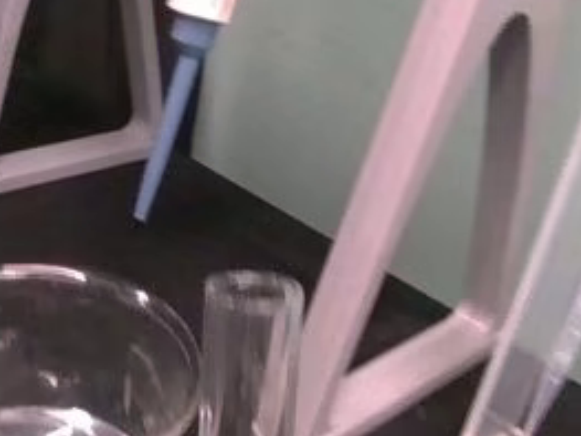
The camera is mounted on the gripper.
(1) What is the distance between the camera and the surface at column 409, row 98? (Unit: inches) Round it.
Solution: 13 inches
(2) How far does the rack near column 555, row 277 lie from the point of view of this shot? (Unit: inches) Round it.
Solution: 14 inches
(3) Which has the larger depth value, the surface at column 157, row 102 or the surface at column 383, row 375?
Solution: the surface at column 157, row 102
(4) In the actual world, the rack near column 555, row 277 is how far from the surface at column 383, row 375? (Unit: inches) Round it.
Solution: 5 inches
